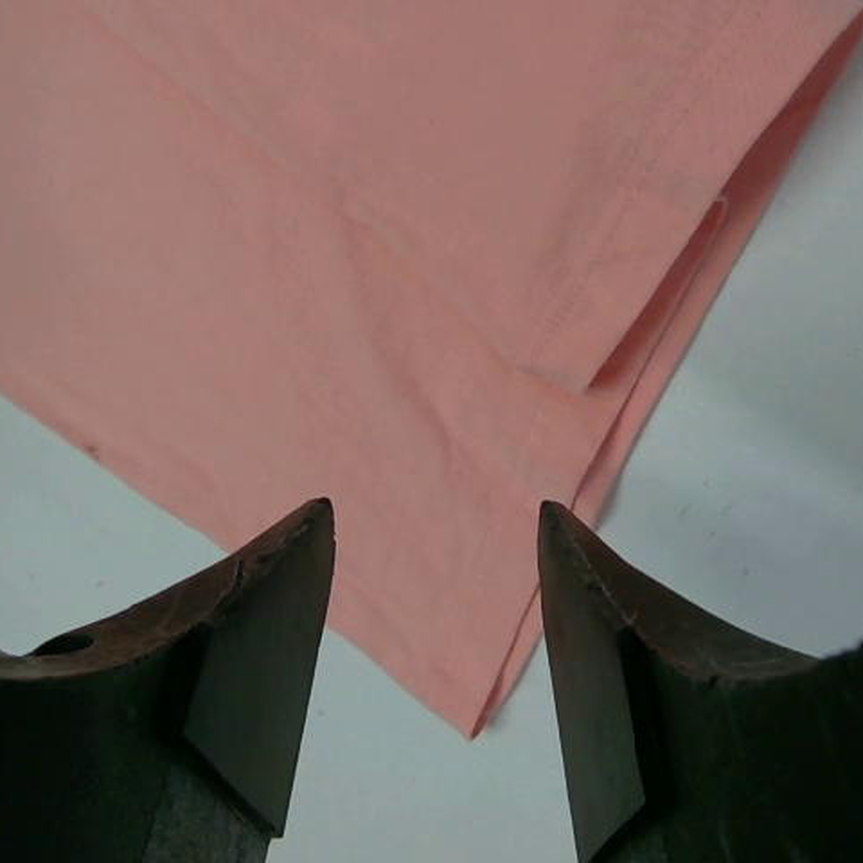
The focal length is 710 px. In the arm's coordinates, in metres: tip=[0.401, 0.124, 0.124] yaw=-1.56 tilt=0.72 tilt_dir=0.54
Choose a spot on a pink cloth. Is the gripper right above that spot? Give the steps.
Pink cloth: at (385, 256)
Where the gripper would land: (572, 404)
Gap right in the image: about -0.071 m
Gap up in the image: about 0.050 m
Image right, in the arm's axes = (cos(yaw), sin(yaw)) = (cos(-1.56), sin(-1.56)) = (0.011, -1.000)
Image up, in the arm's axes = (-sin(yaw), cos(yaw)) = (1.000, 0.011)
Move = gap right * image right + gap up * image up = -0.071 * (0.011, -1.000) + 0.050 * (1.000, 0.011) = (0.049, 0.072) m
Goal = tip + move = (0.401, 0.124) + (0.049, 0.072) = (0.450, 0.196) m
Distance to move = sqrt(0.049^2 + 0.072^2) = 0.087 m
Lined up (within 0.02 m)? 0.087 >= 0.02, so no
